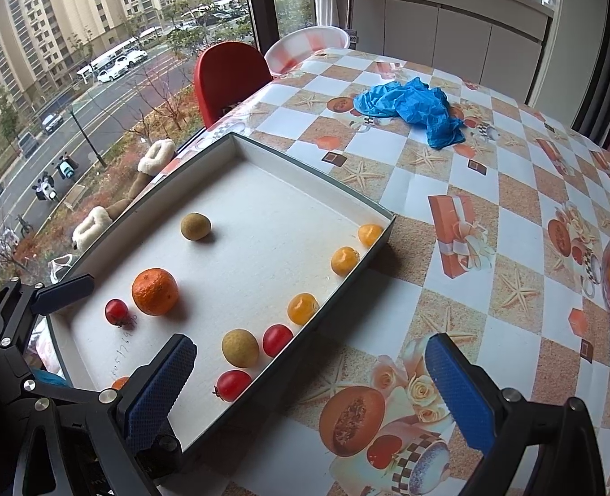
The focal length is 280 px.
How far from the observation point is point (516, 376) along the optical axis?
154 millimetres

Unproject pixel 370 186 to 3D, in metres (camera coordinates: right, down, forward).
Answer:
(0.067, -0.062, 0.271)

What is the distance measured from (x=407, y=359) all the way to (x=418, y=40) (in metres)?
1.609

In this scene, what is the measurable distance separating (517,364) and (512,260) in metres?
0.100

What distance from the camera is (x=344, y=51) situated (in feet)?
1.641

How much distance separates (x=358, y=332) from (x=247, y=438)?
11.3 cm

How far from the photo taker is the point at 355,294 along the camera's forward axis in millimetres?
211

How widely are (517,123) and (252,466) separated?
0.587 meters

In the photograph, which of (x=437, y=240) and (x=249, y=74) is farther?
(x=249, y=74)

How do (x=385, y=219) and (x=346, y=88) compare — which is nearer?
(x=385, y=219)

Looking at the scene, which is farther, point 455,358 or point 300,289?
point 300,289

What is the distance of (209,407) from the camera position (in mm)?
166

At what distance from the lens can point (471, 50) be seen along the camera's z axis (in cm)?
96.4

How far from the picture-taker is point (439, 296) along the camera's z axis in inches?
7.92

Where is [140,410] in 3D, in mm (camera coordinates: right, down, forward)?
(-51, 49, 63)

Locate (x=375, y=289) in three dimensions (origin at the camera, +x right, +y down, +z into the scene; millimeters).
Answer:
(55, 32, 212)

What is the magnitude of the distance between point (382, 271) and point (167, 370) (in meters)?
0.179

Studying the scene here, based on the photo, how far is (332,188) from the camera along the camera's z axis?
0.239 meters

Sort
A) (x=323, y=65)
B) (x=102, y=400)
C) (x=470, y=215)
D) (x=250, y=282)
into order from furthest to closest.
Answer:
(x=323, y=65), (x=470, y=215), (x=250, y=282), (x=102, y=400)

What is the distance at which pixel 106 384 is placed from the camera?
172 mm

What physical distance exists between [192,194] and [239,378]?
205mm

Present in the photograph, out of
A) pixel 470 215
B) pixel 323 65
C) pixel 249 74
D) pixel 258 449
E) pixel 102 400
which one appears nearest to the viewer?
pixel 102 400

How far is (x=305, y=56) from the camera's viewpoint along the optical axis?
1110 mm
